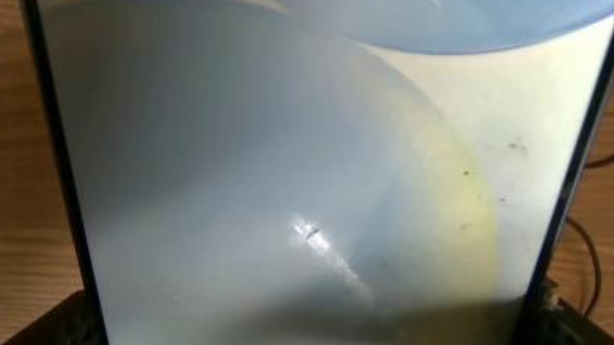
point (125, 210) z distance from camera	0.08 m
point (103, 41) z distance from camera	0.06 m
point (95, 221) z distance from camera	0.08 m
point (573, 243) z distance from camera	0.47 m
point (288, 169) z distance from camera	0.07 m
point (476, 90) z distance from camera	0.07 m
